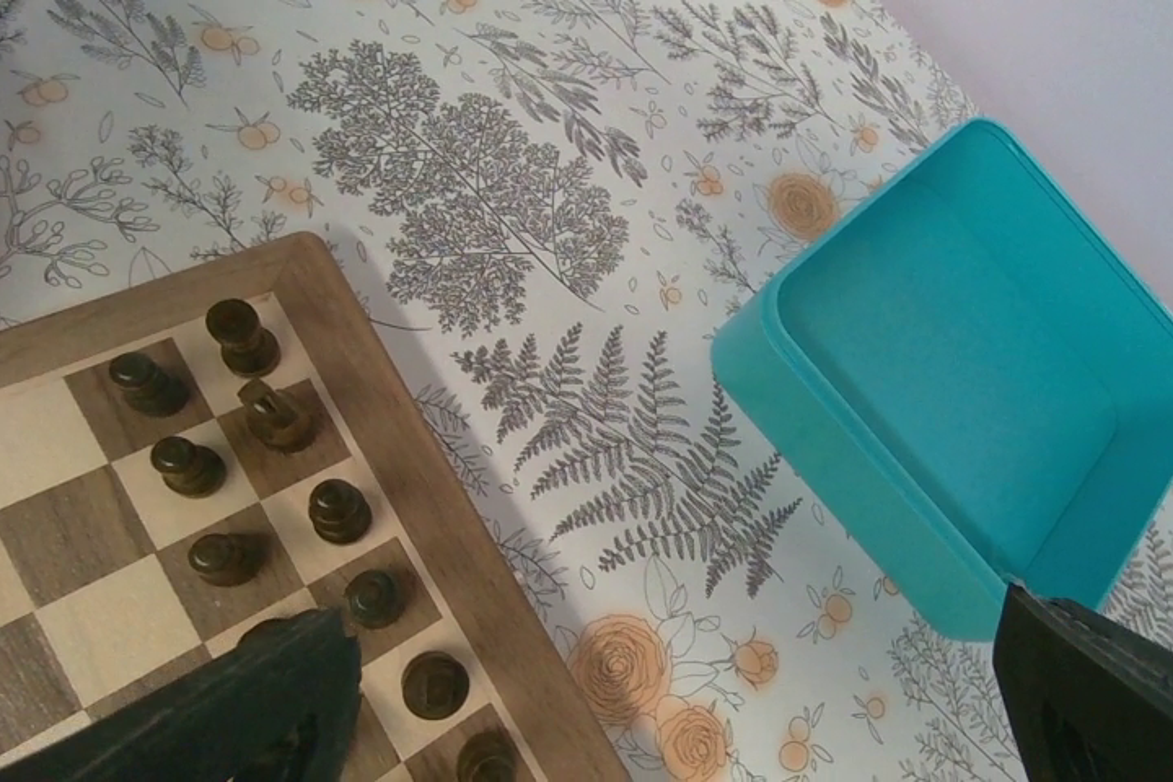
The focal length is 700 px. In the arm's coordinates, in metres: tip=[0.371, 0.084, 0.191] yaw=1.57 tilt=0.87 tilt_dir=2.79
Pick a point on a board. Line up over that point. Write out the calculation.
Board: pixel (106, 619)
Spot straight below the gripper: (524, 650)
Error right in the image ≈ -0.119 m
Error up in the image ≈ 0.007 m
Image right, in the arm's axes = (cos(yaw), sin(yaw)) = (cos(1.57), sin(1.57)) = (0.001, 1.000)
Image up, in the arm's axes = (-sin(yaw), cos(yaw)) = (-1.000, 0.001)
Move = error right × image right + error up × image up = -0.119 × (0.001, 1.000) + 0.007 × (-1.000, 0.001) = (-0.007, -0.119) m
New position = tip + move = (0.371, 0.084) + (-0.007, -0.119) = (0.364, -0.035) m
Distance to move = √((-0.007)² + (-0.119)²) = 0.119 m
Lined up already (within 0.02 m)? 0.119 ≥ 0.02, so no
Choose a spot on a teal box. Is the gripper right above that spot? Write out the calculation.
Teal box: pixel (970, 375)
Spot straight below the gripper: (524, 650)
Error right in the image ≈ 0.219 m
Error up in the image ≈ 0.135 m
Image right, in the arm's axes = (cos(yaw), sin(yaw)) = (cos(1.57), sin(1.57)) = (0.001, 1.000)
Image up, in the arm's axes = (-sin(yaw), cos(yaw)) = (-1.000, 0.001)
Move = error right × image right + error up × image up = 0.219 × (0.001, 1.000) + 0.135 × (-1.000, 0.001) = (-0.135, 0.219) m
New position = tip + move = (0.371, 0.084) + (-0.135, 0.219) = (0.236, 0.303) m
Distance to move = √((-0.135)² + 0.219²) = 0.257 m
Lined up (within 0.02 m)? 0.257 ≥ 0.02, so no
